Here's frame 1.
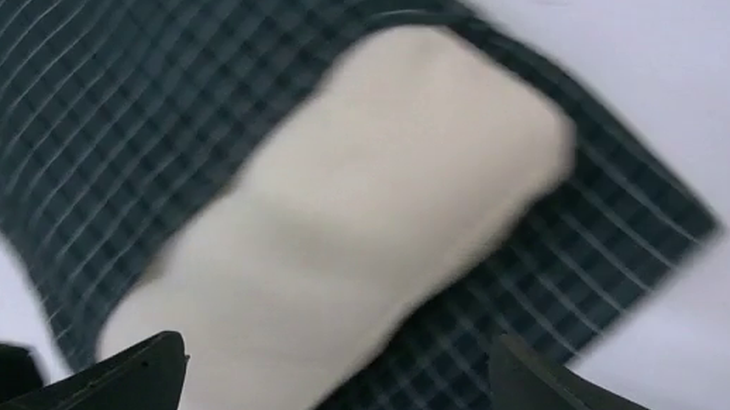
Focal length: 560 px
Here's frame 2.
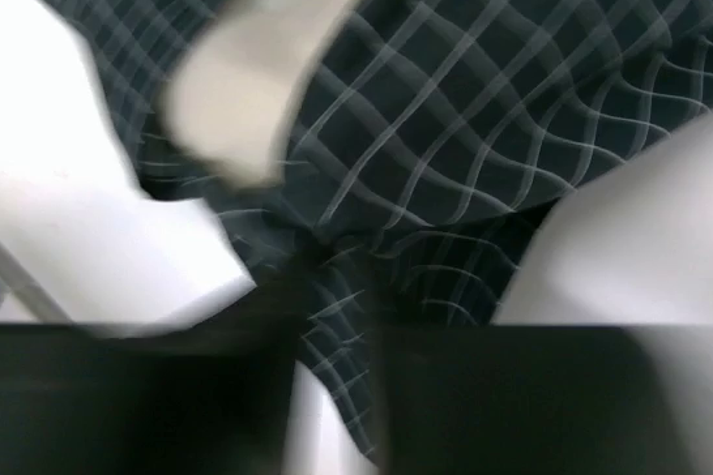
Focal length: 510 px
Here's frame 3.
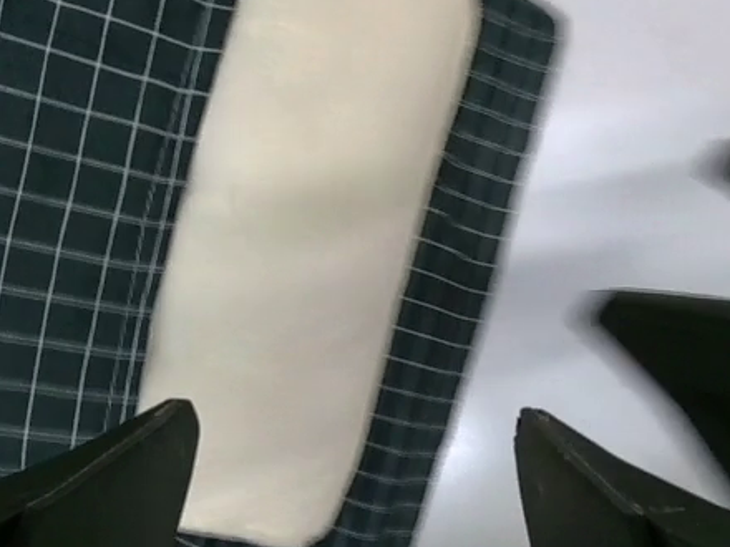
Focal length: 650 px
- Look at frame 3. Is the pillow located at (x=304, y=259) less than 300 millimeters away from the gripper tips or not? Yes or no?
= Yes.
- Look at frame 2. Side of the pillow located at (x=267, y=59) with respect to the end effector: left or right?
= left
